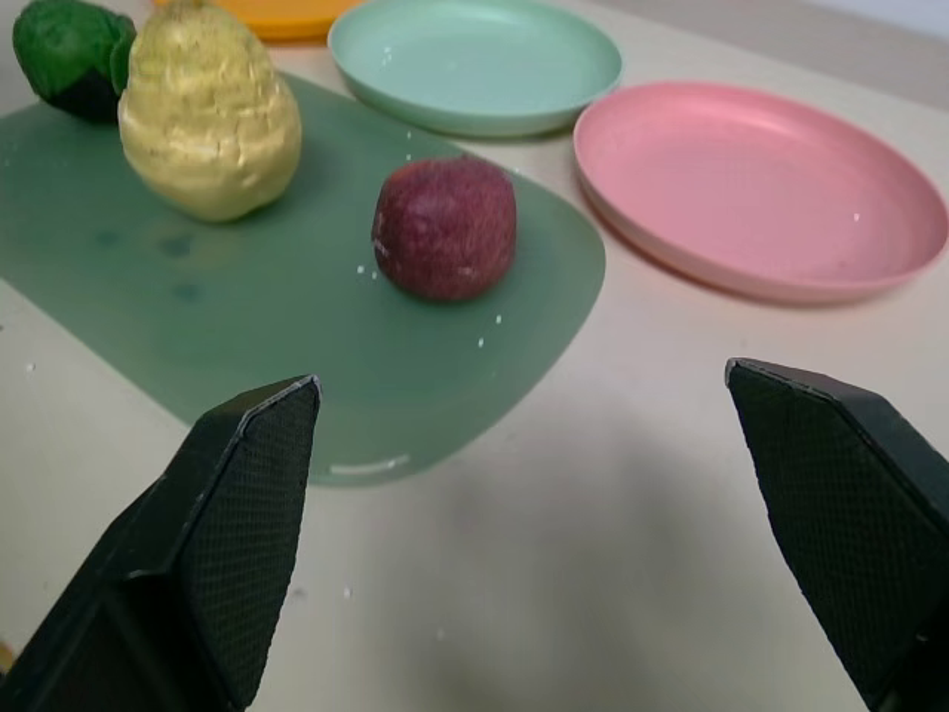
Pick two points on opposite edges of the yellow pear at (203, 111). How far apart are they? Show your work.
Physical size ≈ 7.1 cm
Edges: (126, 158), (275, 69)
Apparent size = √((275 - 126)² + (158 - 69)²) = 174 px
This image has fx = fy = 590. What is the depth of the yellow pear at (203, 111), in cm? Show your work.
Depth = focal length × physical size / apparent size = 590 × 7.1 / 174 = 24.1 cm
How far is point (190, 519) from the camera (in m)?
0.060
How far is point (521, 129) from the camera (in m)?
0.338
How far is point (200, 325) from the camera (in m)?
0.230
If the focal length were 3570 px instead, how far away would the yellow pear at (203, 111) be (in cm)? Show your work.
Depth = focal length × physical size / apparent size = 3570 × 7.1 / 174 = 145.7 cm
